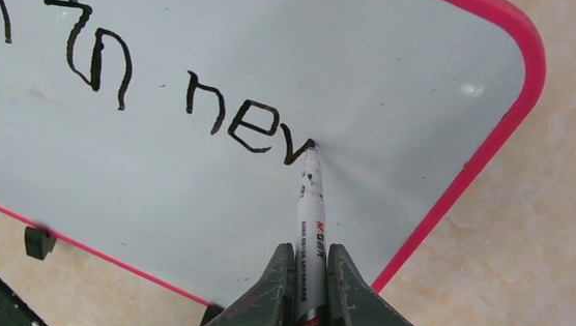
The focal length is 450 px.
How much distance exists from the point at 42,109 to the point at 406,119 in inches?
7.51

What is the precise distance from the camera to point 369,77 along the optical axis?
15.3 cm

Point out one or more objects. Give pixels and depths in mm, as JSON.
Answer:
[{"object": "slim white marker", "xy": [310, 209], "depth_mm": 151}]

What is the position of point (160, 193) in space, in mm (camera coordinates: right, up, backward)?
(-70, -17, -256)

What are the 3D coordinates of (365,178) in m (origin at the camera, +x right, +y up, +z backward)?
(0.032, -0.007, -0.185)

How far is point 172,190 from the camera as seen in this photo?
25.0 cm

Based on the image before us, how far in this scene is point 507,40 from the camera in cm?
12.7

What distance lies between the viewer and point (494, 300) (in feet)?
1.11

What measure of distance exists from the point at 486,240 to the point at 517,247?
2.6cm

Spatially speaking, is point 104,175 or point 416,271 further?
point 416,271

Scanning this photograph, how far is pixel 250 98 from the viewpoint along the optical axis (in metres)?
0.18

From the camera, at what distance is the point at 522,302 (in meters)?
0.34

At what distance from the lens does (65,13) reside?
19.2 cm

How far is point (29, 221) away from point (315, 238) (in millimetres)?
299

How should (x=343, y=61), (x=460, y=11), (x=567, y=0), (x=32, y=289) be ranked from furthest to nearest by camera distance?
1. (x=32, y=289)
2. (x=567, y=0)
3. (x=343, y=61)
4. (x=460, y=11)

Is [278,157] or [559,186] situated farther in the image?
[559,186]

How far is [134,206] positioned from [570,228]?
32.2 cm

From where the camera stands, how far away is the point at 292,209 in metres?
0.22
